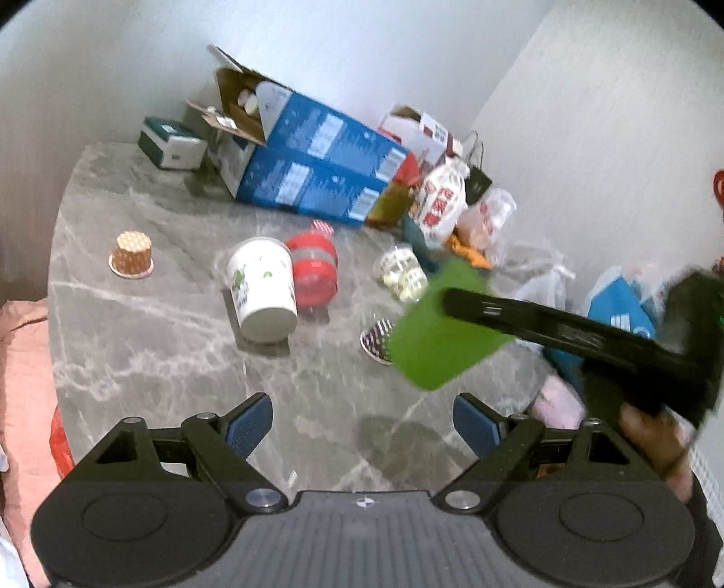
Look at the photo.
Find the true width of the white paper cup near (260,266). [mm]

Best guess: 56 millimeters.

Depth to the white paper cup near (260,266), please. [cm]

Roughly 28.6 centimeters.

